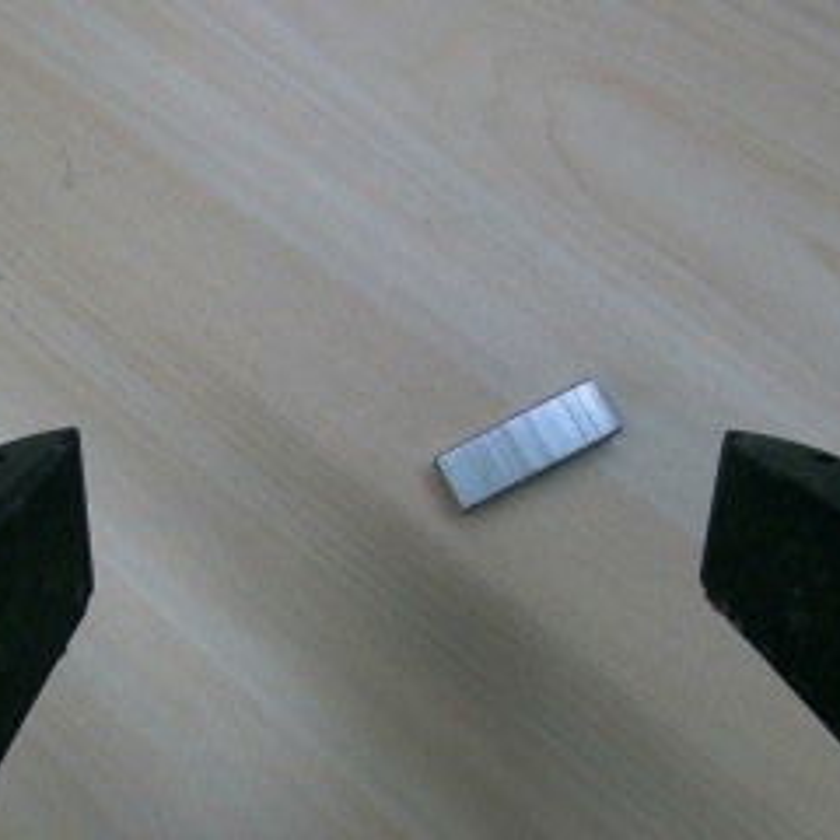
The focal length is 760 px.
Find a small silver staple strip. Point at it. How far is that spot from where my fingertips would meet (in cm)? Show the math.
Where the fingertips would meet: at (391, 464), depth ≈ 11.2 cm
Small silver staple strip: at (565, 425), depth ≈ 15.3 cm
Forward = object depth − fingertip depth = 15.3 − 11.2 = 4.1 cm
Right of the fingertips ≈ 3.8 cm
Down from the fingertips ≈ -0.5 cm
Total distance = √(forward² + right² + down²) = √(4.1² + 3.8² + (-0.5)²) = 5.6 cm
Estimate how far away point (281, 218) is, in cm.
17.6
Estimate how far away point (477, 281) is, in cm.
16.8
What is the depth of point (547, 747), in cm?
14.5
